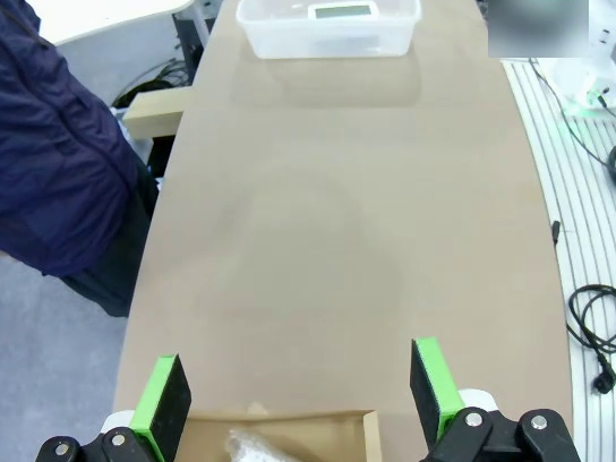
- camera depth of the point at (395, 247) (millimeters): 543
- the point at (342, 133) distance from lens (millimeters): 643
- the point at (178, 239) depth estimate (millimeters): 580
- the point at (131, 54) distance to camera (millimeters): 2252
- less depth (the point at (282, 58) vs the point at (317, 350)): point at (317, 350)
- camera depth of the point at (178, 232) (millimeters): 585
